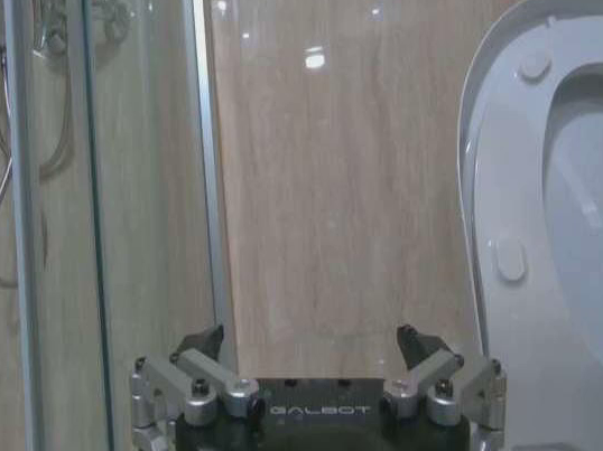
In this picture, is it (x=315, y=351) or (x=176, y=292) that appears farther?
(x=315, y=351)

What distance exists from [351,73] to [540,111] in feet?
1.388

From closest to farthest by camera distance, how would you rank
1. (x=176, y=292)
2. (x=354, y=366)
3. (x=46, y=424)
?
(x=46, y=424) → (x=176, y=292) → (x=354, y=366)

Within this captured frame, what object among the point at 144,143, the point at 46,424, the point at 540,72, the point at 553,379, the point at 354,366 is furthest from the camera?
the point at 354,366

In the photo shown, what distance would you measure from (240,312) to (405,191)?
41.3cm

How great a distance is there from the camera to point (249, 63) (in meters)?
0.848

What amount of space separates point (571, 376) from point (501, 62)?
0.327 m

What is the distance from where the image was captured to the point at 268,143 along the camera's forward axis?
2.736 feet

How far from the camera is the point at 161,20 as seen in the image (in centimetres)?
68.5

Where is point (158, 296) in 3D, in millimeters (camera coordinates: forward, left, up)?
(595, 234, -86)

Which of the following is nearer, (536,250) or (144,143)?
(536,250)

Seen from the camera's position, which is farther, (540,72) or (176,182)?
(176,182)

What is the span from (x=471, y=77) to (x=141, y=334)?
21.47 inches

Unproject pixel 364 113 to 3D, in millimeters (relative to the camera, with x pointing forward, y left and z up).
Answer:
(816, -138, 187)

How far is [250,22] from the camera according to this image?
85.3 cm

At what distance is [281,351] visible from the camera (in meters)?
0.804

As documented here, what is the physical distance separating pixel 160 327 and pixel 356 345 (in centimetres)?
40.2

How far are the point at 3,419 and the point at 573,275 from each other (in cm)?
117.2

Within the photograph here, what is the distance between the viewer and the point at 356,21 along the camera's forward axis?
827mm

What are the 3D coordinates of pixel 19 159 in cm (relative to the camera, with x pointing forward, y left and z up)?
(36.7, 28.7, 5.0)

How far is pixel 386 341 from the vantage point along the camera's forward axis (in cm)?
78.5

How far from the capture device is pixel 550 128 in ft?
1.637

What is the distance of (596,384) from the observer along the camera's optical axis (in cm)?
39.4
